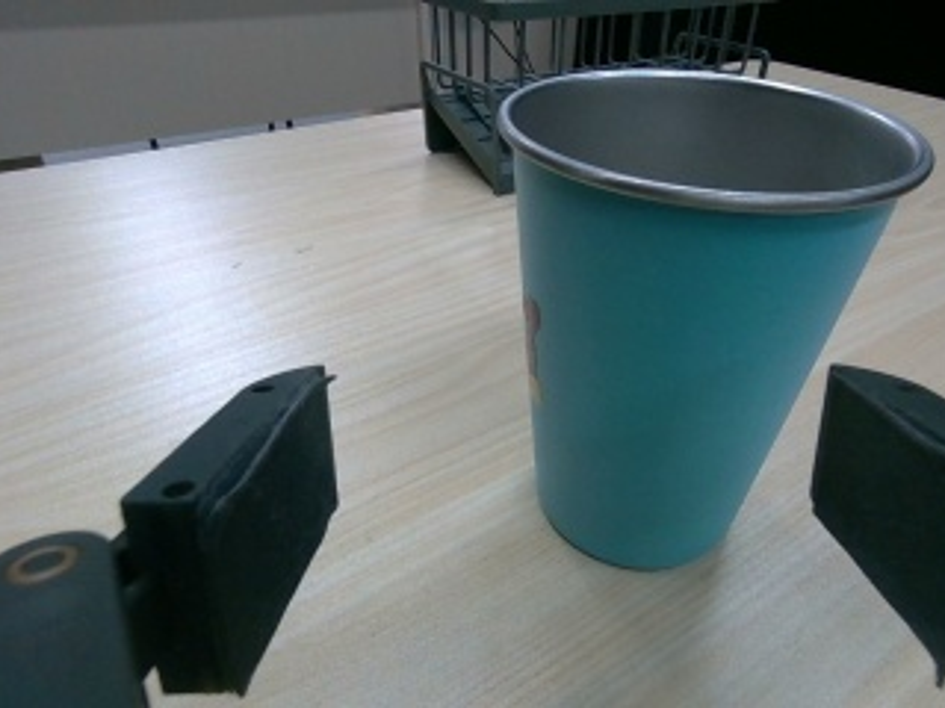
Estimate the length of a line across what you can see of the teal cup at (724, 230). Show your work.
Real span ≈ 10.6 cm
Opposite edges: (708, 72), (752, 485)
Span in the image = √((752 − 708)² + (485 − 72)²) = 415 px
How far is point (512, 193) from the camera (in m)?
0.390
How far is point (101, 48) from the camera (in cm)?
130.4
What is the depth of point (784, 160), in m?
0.159
